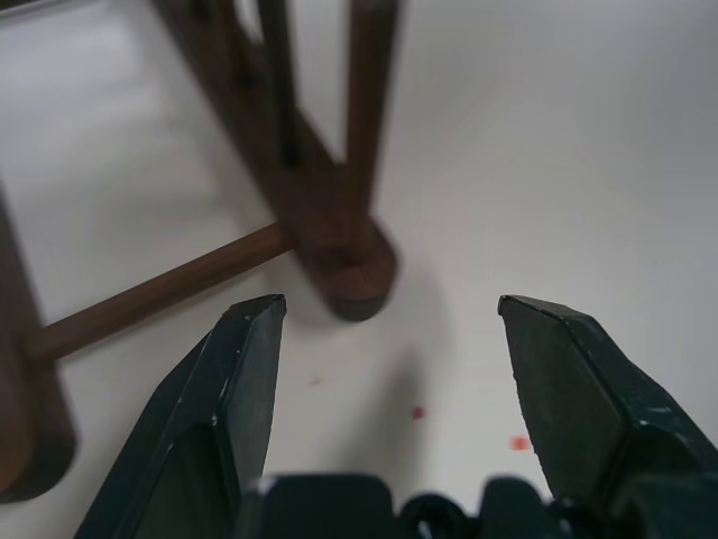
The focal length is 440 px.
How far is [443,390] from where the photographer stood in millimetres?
125

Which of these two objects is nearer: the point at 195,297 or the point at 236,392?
the point at 236,392

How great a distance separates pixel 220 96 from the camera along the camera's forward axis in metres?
0.151

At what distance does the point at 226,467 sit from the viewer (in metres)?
0.064

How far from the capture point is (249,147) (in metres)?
0.142

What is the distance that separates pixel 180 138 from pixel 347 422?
0.113 meters

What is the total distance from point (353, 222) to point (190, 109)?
3.55 inches

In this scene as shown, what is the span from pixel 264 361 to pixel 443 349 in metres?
0.062

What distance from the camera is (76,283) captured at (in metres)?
0.132

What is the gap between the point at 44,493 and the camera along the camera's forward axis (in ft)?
0.366

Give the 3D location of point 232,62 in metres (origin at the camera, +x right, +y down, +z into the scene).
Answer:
(-0.042, -0.072, 0.150)

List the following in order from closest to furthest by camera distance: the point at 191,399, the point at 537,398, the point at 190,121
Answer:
the point at 191,399 < the point at 537,398 < the point at 190,121

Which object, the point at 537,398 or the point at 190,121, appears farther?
the point at 190,121

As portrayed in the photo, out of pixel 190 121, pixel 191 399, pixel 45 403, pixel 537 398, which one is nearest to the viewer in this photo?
pixel 191 399

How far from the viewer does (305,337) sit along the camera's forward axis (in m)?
0.130

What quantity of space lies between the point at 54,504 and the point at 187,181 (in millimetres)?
99

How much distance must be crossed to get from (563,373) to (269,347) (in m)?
0.057

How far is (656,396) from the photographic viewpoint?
0.064 m

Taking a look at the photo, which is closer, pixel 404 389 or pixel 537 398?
pixel 537 398

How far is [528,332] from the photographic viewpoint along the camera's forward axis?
9.1 centimetres

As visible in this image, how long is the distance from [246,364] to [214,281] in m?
0.065

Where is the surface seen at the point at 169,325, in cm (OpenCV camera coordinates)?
(-5.3, 1.5, 12.8)

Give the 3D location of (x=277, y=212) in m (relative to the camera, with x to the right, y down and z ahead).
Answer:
(-0.024, -0.018, 0.136)
